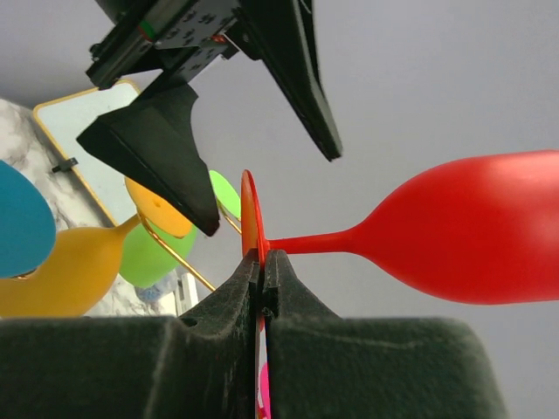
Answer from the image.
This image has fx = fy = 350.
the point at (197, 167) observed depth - 18.8 centimetres
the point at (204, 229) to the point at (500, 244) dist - 13.4 centimetres
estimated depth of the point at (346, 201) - 68.5 centimetres
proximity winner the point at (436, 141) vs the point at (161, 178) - the point at (161, 178)
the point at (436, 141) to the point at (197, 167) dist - 57.3 centimetres
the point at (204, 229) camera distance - 17.1 centimetres
